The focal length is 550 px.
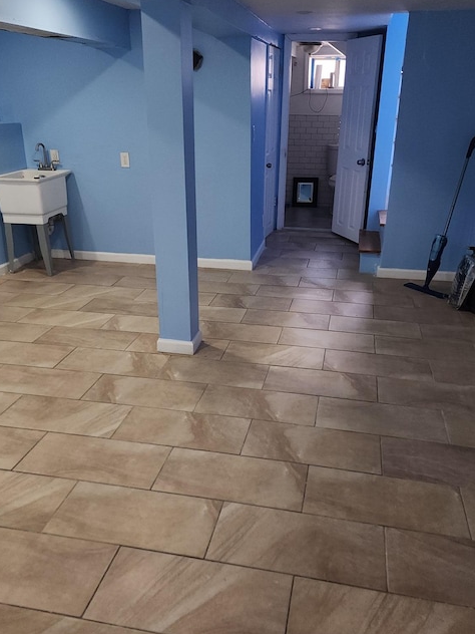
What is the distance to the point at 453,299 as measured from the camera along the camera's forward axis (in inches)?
179

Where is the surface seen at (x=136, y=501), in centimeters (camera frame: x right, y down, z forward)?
(-43, 79, 236)

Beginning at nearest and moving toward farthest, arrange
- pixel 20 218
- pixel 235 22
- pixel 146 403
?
pixel 146 403 → pixel 235 22 → pixel 20 218

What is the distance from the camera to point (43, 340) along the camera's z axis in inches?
153

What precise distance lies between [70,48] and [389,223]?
3.32m

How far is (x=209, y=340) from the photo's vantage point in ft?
12.9

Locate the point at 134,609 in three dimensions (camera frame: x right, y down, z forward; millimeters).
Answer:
(-353, 1003, 1864)

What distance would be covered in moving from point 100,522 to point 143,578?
14.1 inches

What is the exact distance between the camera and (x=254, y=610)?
1.86m

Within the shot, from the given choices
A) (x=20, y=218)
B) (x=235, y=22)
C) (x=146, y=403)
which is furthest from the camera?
(x=20, y=218)

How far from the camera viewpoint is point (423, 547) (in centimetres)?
212

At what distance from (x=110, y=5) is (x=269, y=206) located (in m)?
2.85

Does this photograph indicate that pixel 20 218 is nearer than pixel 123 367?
No

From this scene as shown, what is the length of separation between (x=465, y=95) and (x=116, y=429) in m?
3.99

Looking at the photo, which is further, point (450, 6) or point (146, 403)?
point (450, 6)

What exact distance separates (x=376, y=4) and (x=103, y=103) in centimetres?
253

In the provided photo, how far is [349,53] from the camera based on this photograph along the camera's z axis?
6188mm

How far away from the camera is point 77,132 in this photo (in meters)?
5.33

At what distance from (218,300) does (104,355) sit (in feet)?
4.35

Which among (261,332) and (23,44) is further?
(23,44)

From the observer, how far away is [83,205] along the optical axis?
220 inches

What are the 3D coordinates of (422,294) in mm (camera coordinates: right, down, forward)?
(1633, -197, 4854)

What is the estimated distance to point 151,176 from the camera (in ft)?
11.0
